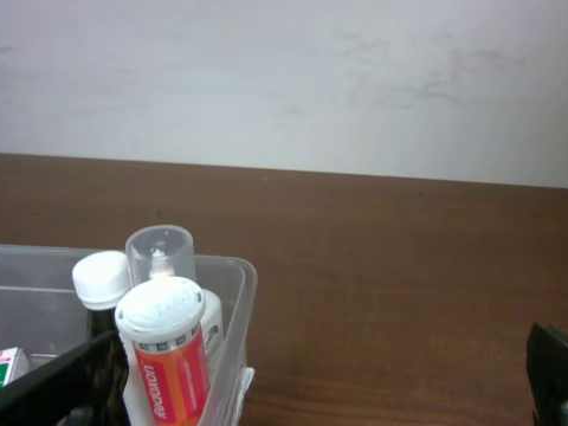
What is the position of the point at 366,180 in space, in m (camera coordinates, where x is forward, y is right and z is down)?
(0.604, 0.131, -0.052)

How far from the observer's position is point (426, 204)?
1.746 ft

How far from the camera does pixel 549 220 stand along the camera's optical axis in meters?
0.488

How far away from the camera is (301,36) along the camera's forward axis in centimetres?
54.9

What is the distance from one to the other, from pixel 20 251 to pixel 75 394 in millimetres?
232

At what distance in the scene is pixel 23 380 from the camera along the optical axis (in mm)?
69

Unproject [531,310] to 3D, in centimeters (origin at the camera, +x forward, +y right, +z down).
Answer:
(34.3, 23.3, 9.2)

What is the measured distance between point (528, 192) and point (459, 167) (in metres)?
0.109

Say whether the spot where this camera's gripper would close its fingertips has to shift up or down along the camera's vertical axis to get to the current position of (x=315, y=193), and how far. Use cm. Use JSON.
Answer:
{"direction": "up", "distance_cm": 6.3}

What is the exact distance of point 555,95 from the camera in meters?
0.528

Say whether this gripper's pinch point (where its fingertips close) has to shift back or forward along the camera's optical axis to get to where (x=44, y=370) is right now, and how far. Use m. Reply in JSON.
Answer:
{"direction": "back", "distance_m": 0.023}

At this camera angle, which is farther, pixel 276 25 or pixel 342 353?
pixel 276 25

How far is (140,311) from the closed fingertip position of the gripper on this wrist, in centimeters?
8.9

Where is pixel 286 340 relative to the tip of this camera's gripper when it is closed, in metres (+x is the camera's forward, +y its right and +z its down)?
(0.226, -0.004, 0.072)

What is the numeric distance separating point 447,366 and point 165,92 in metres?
0.547

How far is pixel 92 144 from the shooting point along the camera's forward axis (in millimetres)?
675

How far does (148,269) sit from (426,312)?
258 mm

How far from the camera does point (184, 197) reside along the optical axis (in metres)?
0.556

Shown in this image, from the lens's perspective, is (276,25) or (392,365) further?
(276,25)

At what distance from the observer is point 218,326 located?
22.1 cm

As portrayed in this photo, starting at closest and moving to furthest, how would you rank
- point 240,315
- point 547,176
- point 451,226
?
point 240,315 → point 451,226 → point 547,176

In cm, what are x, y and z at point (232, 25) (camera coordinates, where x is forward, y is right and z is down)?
(55.6, -7.3, -27.0)

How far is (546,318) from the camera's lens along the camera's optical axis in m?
0.334

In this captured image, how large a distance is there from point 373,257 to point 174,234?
0.911 feet

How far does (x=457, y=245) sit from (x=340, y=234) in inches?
5.48

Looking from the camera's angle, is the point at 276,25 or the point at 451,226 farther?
the point at 276,25

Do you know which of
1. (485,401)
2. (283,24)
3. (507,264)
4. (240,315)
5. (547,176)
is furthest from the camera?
(547,176)
